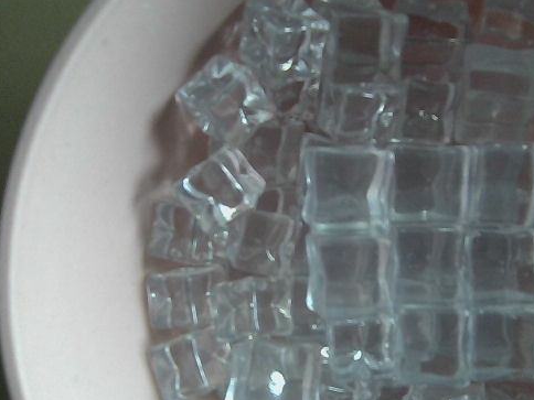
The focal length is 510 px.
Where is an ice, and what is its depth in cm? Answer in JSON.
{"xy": [179, 298], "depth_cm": 15.8}
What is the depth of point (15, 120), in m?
0.19
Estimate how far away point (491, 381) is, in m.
0.16
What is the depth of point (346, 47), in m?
0.15
